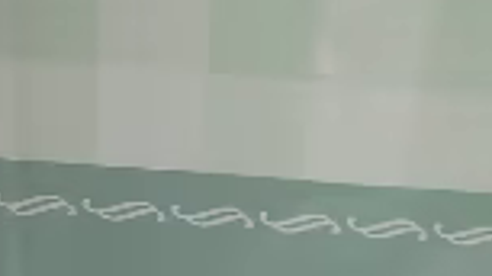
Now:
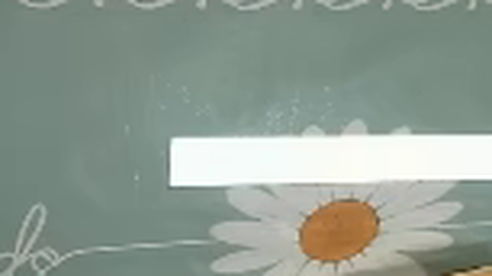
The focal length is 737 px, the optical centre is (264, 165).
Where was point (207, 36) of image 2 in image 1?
[418, 261]
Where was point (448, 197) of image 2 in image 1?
out of view
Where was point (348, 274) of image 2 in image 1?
out of view
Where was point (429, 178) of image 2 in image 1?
out of view
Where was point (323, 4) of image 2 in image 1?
out of view
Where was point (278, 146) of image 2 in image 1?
out of view
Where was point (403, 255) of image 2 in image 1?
out of view
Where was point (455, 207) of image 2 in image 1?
out of view
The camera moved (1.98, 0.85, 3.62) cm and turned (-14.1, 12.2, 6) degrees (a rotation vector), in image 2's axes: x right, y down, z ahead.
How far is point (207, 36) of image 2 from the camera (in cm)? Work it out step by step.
In image 1: (418, 261)
Lens distortion: small
With the camera's turn undone = (418, 261) rotated by (14.1, -12.2, -6) degrees = (258, 70)
Shift in x = 258 - 207 = 51 px
Pixels from centre = 258 - 264 = -6 px
Depth = (focal length · move right - pixels from centre · move ahead) / shift = (737 · 1.98 - (-6) · 3.62) / 51 = (1459.26 - (-21.72)) / 51 = 1480.98 / 51 = 29.0 cm
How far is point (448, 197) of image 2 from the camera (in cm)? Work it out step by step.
In image 1: out of view, so can't triangulate
Estimated depth ≈ 38.0 cm
